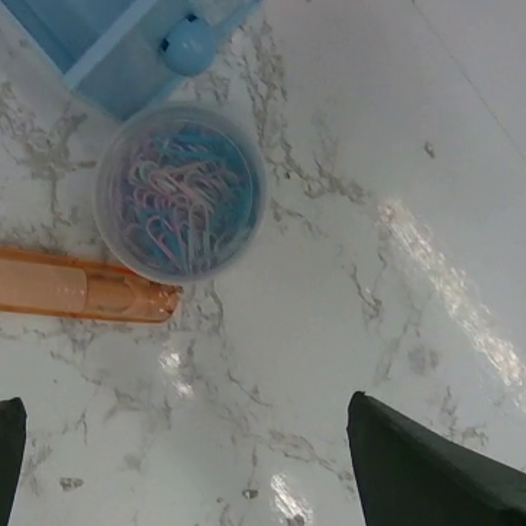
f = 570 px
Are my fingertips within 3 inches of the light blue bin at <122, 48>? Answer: no
